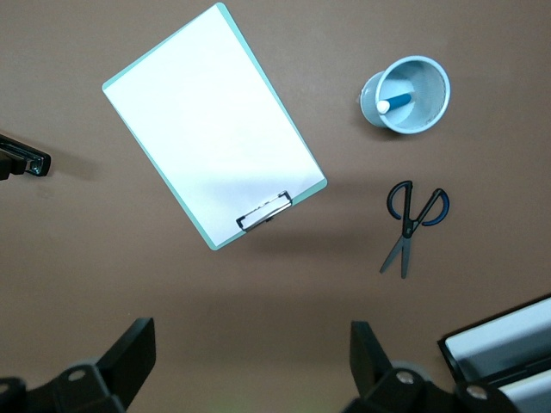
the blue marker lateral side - right
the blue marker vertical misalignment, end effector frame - up 6.6in
